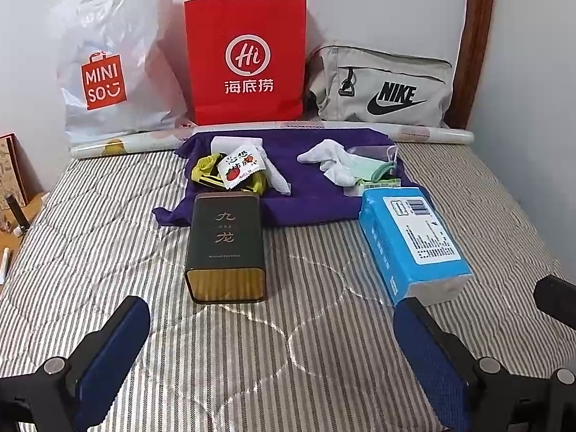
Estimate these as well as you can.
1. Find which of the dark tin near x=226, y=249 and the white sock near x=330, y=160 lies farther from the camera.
That's the white sock.
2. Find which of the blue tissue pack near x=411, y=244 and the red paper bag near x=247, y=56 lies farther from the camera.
That's the red paper bag.
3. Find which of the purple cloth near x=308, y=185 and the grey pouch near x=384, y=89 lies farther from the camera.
That's the grey pouch.
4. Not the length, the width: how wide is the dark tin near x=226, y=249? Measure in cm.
Around 7.8 cm across.
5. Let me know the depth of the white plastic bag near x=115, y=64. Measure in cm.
It's about 45.4 cm away.
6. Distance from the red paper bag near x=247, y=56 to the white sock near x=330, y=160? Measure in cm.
They're about 26.4 cm apart.
